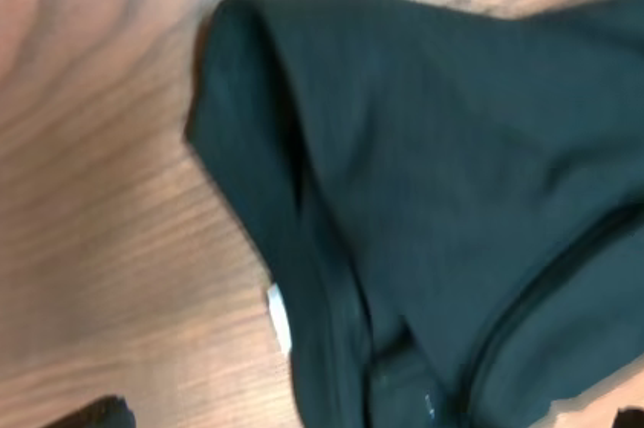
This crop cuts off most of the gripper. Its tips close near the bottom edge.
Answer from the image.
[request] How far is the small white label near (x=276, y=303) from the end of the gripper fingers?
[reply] Roughly 127 mm.
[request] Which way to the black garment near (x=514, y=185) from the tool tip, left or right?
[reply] Right.
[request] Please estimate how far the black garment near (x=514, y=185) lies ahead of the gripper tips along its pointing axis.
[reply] Roughly 143 mm.
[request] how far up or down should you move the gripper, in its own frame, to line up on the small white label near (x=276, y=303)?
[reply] Down 44 mm.
